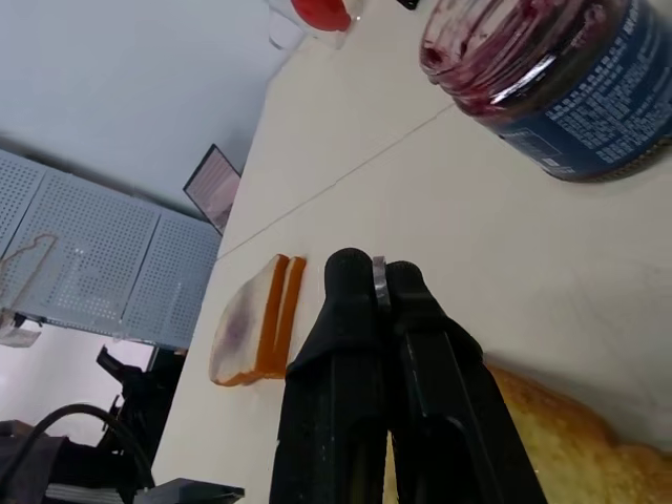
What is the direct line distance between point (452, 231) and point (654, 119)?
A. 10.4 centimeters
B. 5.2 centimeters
A

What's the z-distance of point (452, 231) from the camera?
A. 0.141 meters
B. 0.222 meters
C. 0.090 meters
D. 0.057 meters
B

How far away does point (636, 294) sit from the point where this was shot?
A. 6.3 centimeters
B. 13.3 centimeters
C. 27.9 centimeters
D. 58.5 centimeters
B

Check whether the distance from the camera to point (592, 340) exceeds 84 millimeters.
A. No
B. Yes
B

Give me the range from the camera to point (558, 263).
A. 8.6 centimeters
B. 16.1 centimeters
B

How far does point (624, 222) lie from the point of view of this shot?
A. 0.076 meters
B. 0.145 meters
B

